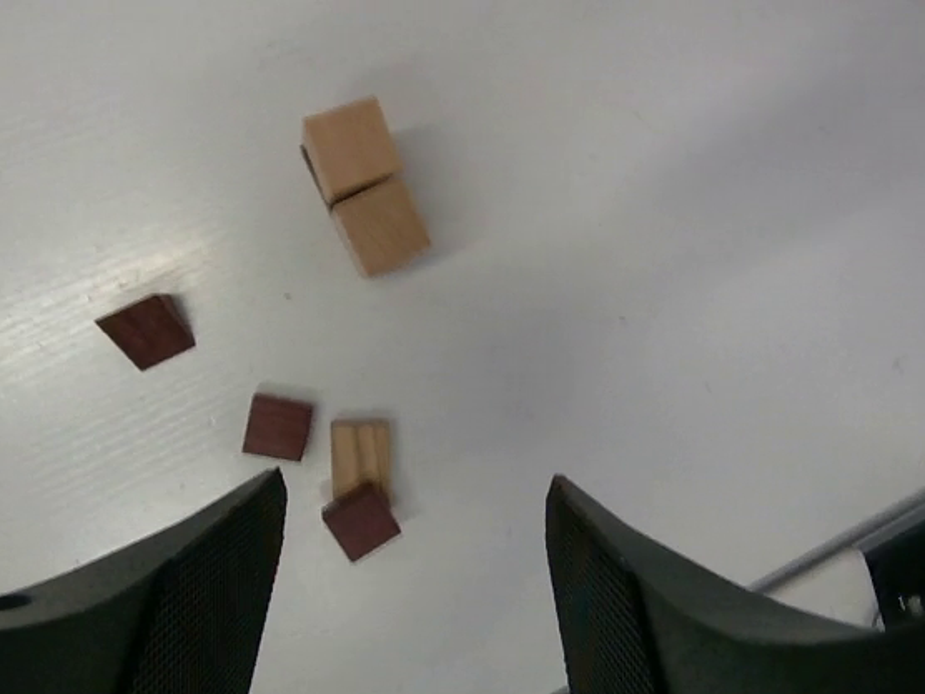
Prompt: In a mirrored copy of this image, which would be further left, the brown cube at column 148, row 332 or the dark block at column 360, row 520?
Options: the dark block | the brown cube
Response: the dark block

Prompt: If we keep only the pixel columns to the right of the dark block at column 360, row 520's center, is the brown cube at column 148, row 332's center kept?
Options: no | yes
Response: no

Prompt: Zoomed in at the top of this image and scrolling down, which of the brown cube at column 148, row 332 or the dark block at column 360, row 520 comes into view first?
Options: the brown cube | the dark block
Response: the brown cube

